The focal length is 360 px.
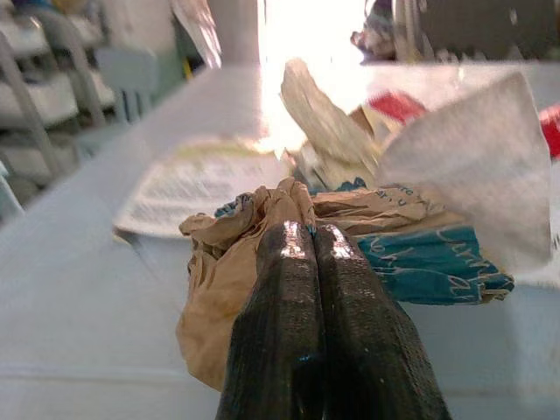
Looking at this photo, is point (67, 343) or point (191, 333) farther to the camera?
point (67, 343)

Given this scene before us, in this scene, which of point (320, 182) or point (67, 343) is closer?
point (67, 343)

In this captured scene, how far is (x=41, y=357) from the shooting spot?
153 millimetres

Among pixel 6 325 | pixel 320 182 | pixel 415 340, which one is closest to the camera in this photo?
pixel 415 340

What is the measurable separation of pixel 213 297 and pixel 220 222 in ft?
0.092

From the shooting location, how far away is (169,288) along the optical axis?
186mm

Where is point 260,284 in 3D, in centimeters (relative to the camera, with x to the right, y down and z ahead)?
(-0.4, 1.4, 6.8)

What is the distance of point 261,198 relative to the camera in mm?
131

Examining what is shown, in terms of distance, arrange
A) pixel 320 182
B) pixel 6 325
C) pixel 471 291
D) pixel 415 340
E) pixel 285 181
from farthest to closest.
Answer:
pixel 320 182 > pixel 6 325 > pixel 285 181 > pixel 471 291 > pixel 415 340

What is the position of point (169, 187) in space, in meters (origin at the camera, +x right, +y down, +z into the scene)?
(-0.080, -0.018, 0.248)

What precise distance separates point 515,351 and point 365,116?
23.2cm

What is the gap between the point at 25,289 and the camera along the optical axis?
18.8 cm

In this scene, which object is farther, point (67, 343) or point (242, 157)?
point (242, 157)

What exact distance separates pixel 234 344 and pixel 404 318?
0.100 ft

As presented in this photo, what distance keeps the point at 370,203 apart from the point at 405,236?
23mm

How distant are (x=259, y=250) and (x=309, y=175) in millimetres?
185

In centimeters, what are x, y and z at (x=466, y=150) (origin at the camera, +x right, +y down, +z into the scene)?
(8.1, -2.8, 15.5)

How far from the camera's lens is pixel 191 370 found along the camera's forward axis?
0.367 ft

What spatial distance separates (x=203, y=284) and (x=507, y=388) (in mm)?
124

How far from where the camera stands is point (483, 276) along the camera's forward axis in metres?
0.109

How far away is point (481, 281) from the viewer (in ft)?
0.353

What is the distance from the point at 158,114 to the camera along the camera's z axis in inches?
18.38

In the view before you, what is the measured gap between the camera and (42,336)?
0.531 feet
